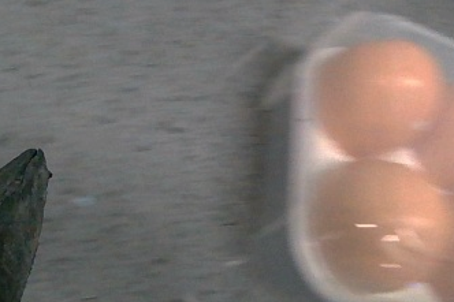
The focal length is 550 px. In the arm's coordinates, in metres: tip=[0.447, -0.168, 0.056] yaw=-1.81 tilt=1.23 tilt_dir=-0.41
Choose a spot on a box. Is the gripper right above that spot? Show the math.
Box: at (421, 172)
Spot straight below the gripper: (124, 284)
Gap right in the image ≈ 0.078 m
Gap up in the image ≈ 0.034 m
Image right, in the arm's axes = (cos(yaw), sin(yaw)) = (cos(-1.81), sin(-1.81)) = (-0.237, -0.972)
Image up, in the arm's axes = (-sin(yaw), cos(yaw)) = (0.972, -0.237)
Move = gap right × image right + gap up × image up = 0.078 × (-0.237, -0.972) + 0.034 × (0.972, -0.237) = (0.015, -0.084) m
New position = tip + move = (0.447, -0.168) + (0.015, -0.084) = (0.462, -0.252) m
Length of the move = √(0.015² + (-0.084)²) = 0.085 m
Lined up (within 0.02 m)? 0.085 ≥ 0.02, so no
